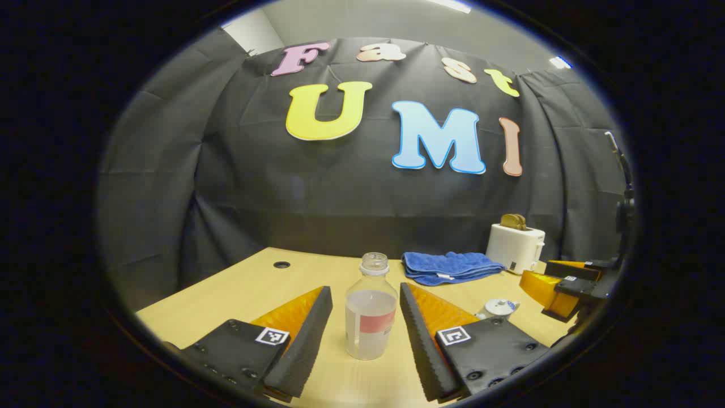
Query: Measure how far the point at 505,250 and the point at 503,232 are from each other. Give it in inches.
Result: 3.1
Query: Depth-wise, the point at 483,268 or the point at 486,129: which comes first?
Result: point at 483,268
Query: Please verify whether the lens is less than 9 in from the point at 505,250. (Y/N)
Result: N
